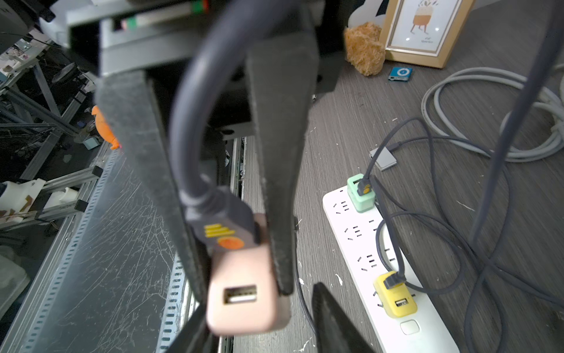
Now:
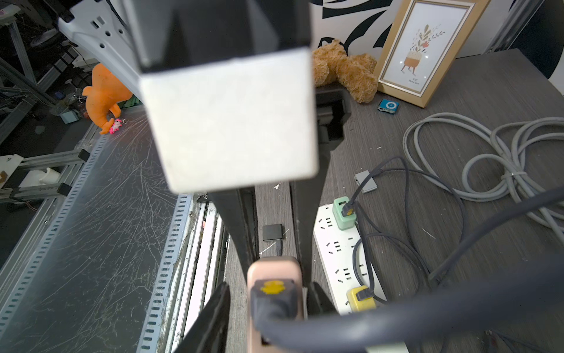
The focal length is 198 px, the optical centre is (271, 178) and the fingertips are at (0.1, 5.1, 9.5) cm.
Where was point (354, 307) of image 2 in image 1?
[384, 298]
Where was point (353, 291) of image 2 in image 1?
[380, 279]
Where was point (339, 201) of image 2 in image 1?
[353, 179]
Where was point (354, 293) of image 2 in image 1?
[382, 280]
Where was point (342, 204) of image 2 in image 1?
[356, 182]
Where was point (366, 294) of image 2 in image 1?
[395, 280]
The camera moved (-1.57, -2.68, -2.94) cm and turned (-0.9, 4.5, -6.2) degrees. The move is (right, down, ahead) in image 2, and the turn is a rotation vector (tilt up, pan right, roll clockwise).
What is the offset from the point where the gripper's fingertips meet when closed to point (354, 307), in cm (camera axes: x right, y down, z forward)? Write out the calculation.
In image 1: (384, 298)
Lens distortion: small
Corrected for the turn = (384, 298) rotated by (0.9, -4.5, 6.2) degrees = (351, 300)
Parallax in y = 300 - 307 = -7 px, too small to triangulate
Depth: about 26.8 cm
Right of the camera: about 11.4 cm
Down from the camera: about 16.4 cm
From the fingertips = (right, down, depth) - fingertips = (11.4, 16.4, 26.8) - (0.1, 5.1, 9.5) = (11.3, 11.3, 17.3) cm
Is that point where the fingertips would close? no
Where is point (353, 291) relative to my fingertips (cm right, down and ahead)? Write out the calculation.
In image 1: (380, 279)
Lens distortion: small, but non-square pixels can throw off triangulation
Depth: about 27.0 cm
Right of the camera: about 11.2 cm
Down from the camera: about 14.4 cm
From the fingertips = (right, down, depth) - fingertips = (11.2, 14.4, 27.0) - (0.1, 5.1, 9.5) = (11.1, 9.3, 17.5) cm
Is that point where the fingertips would close? no
